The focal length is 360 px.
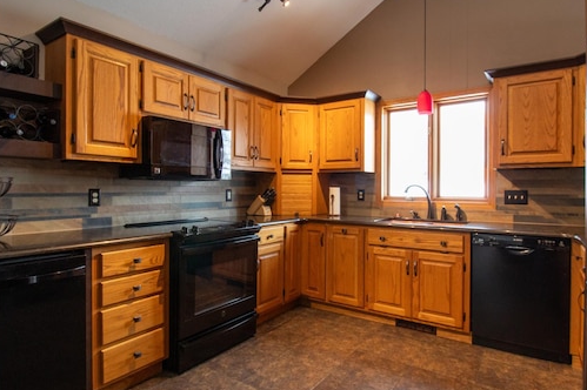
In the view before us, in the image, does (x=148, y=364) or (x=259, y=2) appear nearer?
(x=148, y=364)

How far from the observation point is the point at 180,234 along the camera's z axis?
2.37 metres

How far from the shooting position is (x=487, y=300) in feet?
9.08

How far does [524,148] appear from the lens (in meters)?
2.89

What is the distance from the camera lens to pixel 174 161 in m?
2.67

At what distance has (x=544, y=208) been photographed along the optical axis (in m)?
3.07

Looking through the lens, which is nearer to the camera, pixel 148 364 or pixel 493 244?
pixel 148 364

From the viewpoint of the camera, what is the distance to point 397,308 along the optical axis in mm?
3154

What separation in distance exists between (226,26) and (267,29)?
1.63 feet

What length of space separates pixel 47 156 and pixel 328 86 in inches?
121

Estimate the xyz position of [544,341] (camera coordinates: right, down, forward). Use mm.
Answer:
(1772, 1037, 2570)

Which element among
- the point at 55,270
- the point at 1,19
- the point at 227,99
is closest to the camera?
the point at 55,270

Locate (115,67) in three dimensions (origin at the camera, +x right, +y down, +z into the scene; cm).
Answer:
(-119, -86, 242)

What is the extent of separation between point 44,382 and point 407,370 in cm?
212

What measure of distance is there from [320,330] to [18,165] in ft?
8.26

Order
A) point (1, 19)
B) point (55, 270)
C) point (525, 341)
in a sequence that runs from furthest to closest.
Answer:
point (525, 341), point (1, 19), point (55, 270)

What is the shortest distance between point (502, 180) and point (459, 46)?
53.5 inches

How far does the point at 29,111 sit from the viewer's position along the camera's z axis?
2.19 metres

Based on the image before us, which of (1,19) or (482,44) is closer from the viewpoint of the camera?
(1,19)

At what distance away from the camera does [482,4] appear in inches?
134

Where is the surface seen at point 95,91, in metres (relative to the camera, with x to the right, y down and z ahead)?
(-1.27, -0.67, 2.30)

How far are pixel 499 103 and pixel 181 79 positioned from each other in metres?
2.59

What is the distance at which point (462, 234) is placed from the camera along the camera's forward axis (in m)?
2.86
